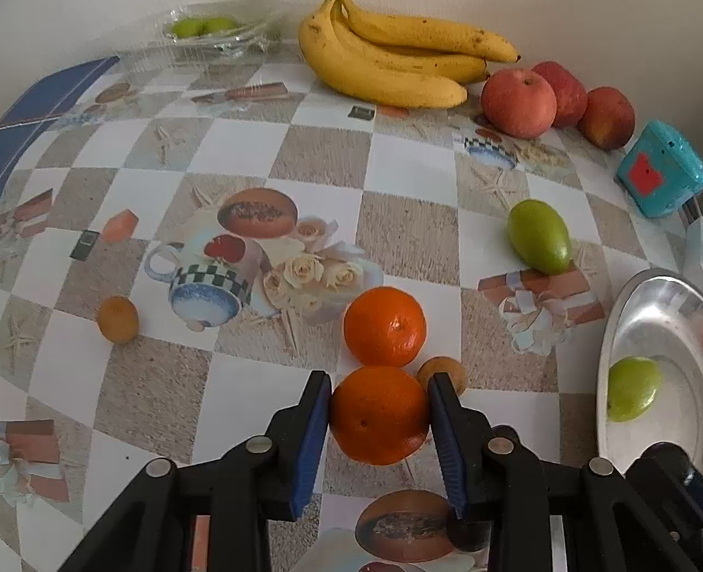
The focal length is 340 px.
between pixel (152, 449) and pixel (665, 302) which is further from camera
pixel (665, 302)
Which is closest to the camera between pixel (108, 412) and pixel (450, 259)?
pixel (108, 412)
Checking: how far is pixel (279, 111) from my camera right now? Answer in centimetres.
26 cm
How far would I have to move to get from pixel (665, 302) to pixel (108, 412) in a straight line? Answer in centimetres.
40 cm
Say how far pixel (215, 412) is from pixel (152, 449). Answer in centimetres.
4 cm
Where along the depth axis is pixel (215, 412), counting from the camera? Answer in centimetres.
16 cm
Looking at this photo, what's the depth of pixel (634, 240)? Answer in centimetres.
24 cm
